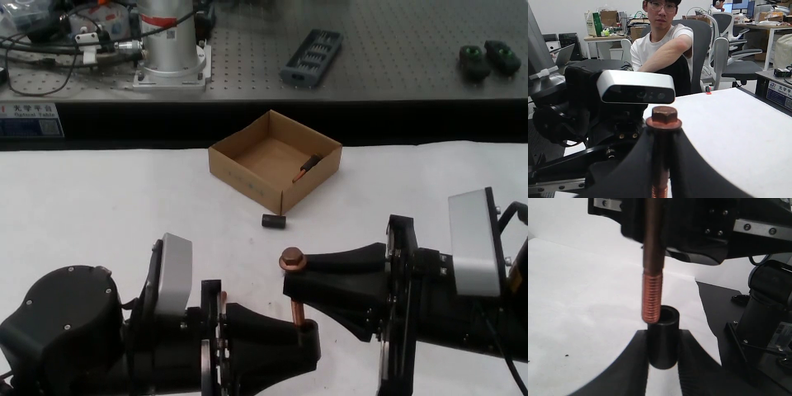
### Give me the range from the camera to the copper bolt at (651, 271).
8.5 cm

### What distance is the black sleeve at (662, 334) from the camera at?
10.4 cm

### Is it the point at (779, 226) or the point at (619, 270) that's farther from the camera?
the point at (619, 270)

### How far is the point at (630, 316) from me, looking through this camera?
40.7 cm

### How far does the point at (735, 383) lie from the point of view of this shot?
6.6 cm

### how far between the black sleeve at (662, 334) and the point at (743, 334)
33.9 cm

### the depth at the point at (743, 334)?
39.6 cm

